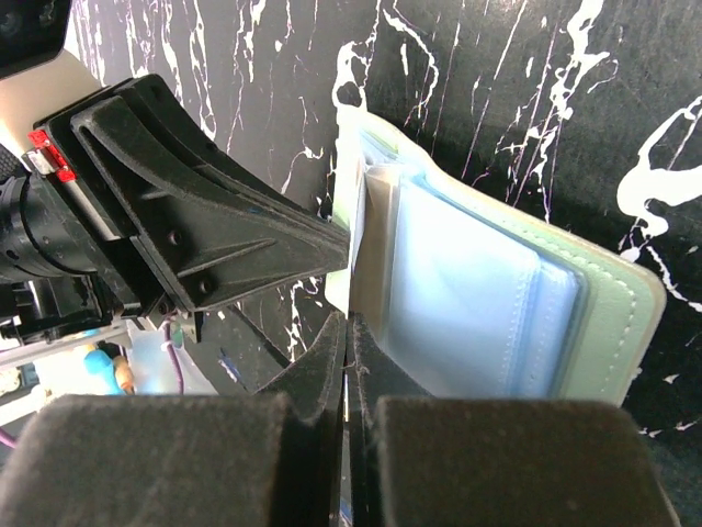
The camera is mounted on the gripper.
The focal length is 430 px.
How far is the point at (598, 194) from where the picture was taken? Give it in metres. Close to 0.124m.
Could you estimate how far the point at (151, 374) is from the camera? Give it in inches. Around 27.7in.
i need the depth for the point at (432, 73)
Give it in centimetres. About 15.7cm from the camera.
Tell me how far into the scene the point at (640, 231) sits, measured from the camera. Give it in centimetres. That's 11.8cm.
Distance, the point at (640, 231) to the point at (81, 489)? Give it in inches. 5.3in
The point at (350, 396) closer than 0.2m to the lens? yes
